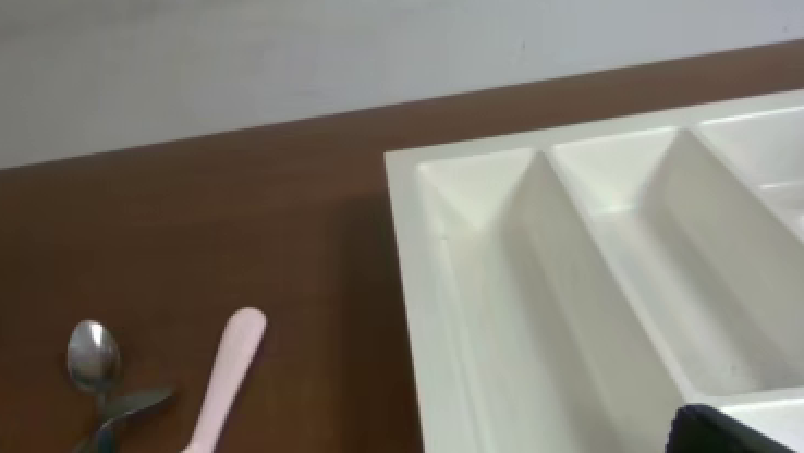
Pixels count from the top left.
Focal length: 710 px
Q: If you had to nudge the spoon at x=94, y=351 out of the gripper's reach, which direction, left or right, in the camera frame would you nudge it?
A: left
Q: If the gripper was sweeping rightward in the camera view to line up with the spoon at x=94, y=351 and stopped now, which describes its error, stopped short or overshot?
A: overshot
